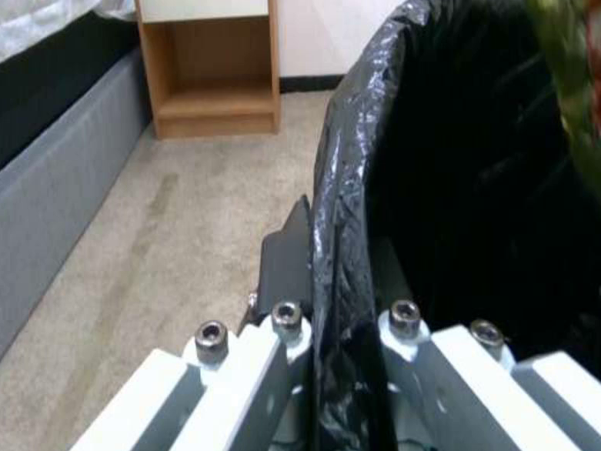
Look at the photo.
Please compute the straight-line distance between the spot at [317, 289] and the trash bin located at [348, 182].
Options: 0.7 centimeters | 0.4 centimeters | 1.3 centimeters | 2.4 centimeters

2.4 centimeters

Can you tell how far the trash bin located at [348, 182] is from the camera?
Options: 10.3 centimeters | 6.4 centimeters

10.3 centimeters

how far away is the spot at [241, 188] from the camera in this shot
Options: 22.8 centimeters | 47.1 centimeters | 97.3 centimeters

97.3 centimeters

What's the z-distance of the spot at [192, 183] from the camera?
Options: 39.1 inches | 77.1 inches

39.1 inches

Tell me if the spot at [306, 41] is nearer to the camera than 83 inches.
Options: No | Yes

Yes

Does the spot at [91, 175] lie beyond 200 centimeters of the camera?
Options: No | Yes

No

